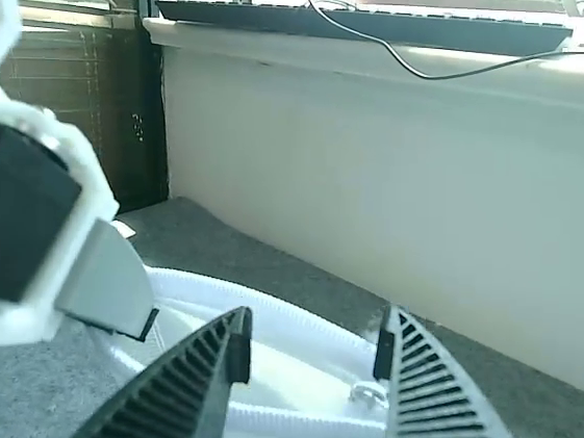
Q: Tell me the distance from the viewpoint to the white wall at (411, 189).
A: 47.7cm
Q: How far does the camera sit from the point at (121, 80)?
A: 65.5cm
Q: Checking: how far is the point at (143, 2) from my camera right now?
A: 63.4cm
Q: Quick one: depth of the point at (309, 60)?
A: 47.8cm
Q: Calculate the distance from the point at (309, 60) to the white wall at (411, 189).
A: 16.6cm
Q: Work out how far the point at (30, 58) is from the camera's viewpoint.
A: 56.7cm
